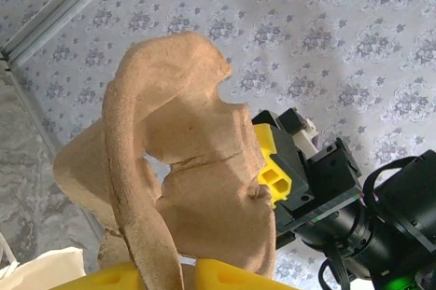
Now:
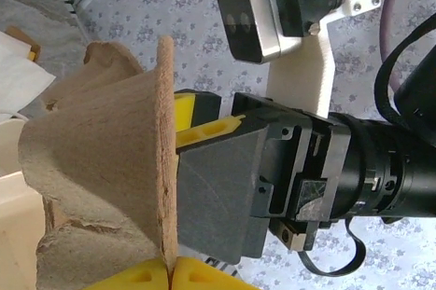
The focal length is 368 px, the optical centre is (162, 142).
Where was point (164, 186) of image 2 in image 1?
moved
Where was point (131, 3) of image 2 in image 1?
[72, 64]
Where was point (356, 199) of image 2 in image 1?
moved
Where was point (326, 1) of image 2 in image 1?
moved
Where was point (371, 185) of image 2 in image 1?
moved
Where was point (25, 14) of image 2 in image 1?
out of view
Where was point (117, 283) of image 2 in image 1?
on the gripper
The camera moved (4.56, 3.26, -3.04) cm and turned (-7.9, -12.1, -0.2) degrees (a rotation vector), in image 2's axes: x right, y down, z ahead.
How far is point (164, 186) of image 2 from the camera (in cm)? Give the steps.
In image 1: it moved, so can't triangulate
Depth: about 8.9 cm
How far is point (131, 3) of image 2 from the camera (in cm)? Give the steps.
In image 1: (72, 64)
Lens distortion: small
Without the rotation = (72, 64) rotated by (7.9, 12.1, 0.2) degrees = (150, 12)
Disparity in x = 150 - 131 = 19 px
Pixels from centre = 150 - 162 = -12 px
Depth = (focal length * move right - pixels from centre * move ahead) / disparity = (368 * 4.56 - (-12) * (-3.04)) / 19 = (1678.08 - 36.48) / 19 = 1641.6 / 19 = 86.4 cm
